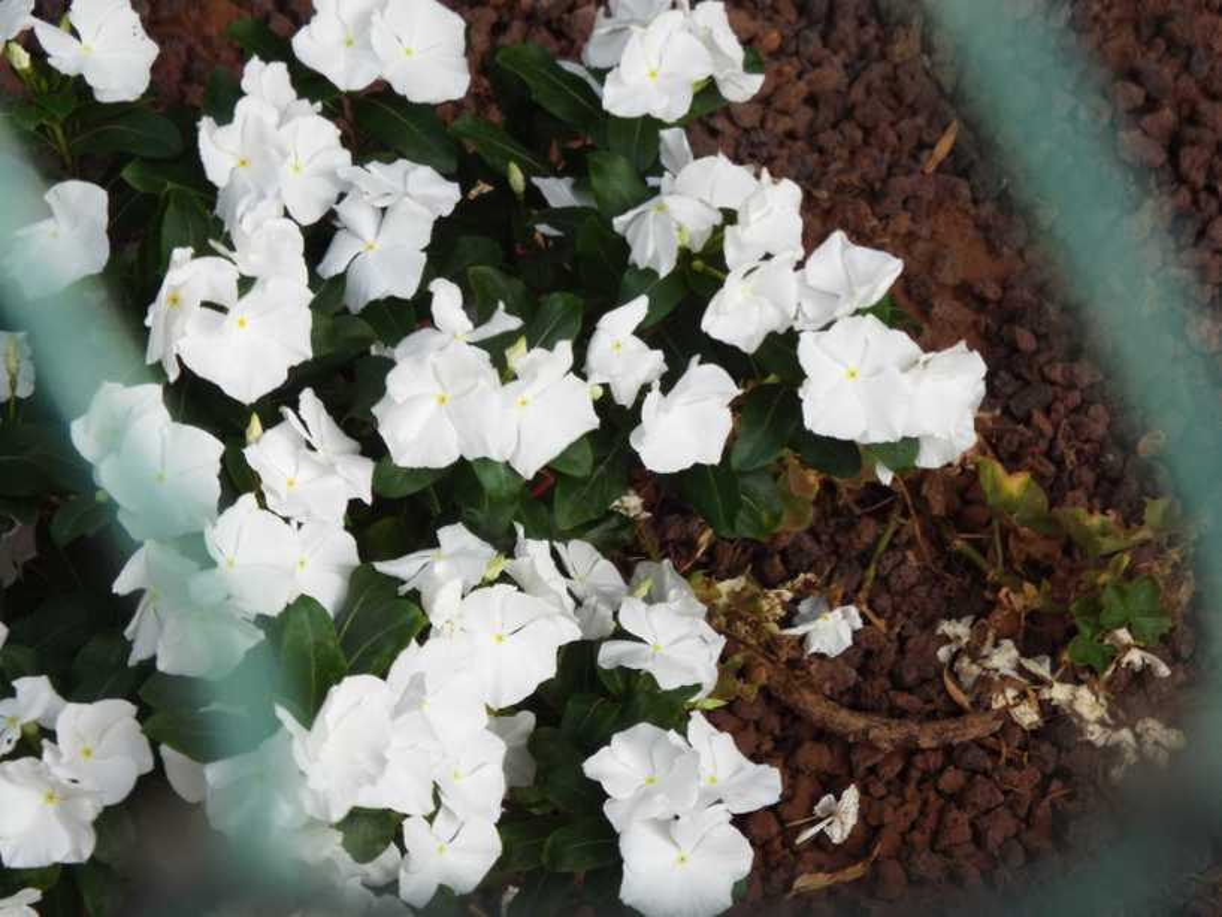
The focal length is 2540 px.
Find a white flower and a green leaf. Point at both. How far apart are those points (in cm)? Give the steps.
White flower: at (501, 638), depth ≈ 71.5 cm
Green leaf: at (306, 657), depth ≈ 68.7 cm
Gap in the image plane ≈ 5.1 cm
Depth gap = 71.5 - 68.7 = 2.8 cm
Distance = √(gap in the image plane² + depth gap²) = √(5.1² + 2.8²) = 5.8 cm
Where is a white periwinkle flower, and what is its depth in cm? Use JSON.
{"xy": [546, 408], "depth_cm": 69.4}
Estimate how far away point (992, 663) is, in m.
0.940
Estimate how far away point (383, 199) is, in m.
0.729
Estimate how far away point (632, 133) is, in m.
0.763
